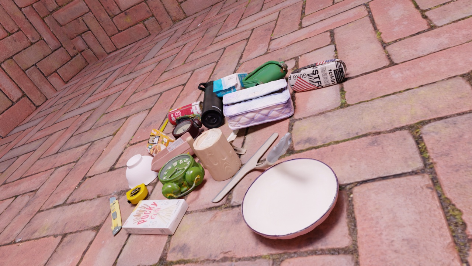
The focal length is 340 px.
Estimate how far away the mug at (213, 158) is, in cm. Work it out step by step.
Edge pixels: (202, 132), (232, 176)
Actual size across the line of sight ≈ 13.2 cm
Size in the image = √((232 − 202)² + (176 − 132)²) = 53 px
Distance from the camera = focal length × actual size / size in the image = 340 × 13.2 / 53 = 84.7 cm
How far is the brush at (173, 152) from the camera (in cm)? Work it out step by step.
Edge pixels: (150, 168), (190, 148)
Actual size across the line of sight ≈ 12.7 cm
Size in the image = √((190 − 150)² + (168 − 148)²) = 45 px
Distance from the camera = focal length × actual size / size in the image = 340 × 12.7 / 45 = 96.0 cm
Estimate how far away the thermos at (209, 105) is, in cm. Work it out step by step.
Edge pixels: (208, 81), (213, 128)
Actual size across the line of sight ≈ 15.7 cm
Size in the image = √((213 − 208)² + (128 − 81)²) = 47 px
Distance from the camera = focal length × actual size / size in the image = 340 × 15.7 / 47 = 113.6 cm
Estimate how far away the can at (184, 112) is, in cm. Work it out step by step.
Edge pixels: (168, 118), (202, 108)
Actual size across the line of sight ≈ 12.4 cm
Size in the image = √((202 − 168)² + (118 − 108)²) = 35 px
Distance from the camera = focal length × actual size / size in the image = 340 × 12.4 / 35 = 120.5 cm
